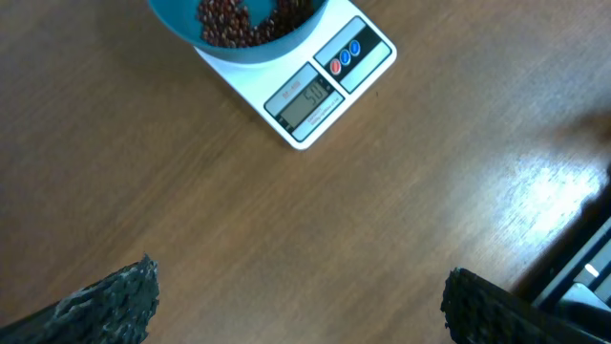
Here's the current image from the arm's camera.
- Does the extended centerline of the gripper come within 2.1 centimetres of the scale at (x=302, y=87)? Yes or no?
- yes
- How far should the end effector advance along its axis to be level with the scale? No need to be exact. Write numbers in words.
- twenty-six centimetres
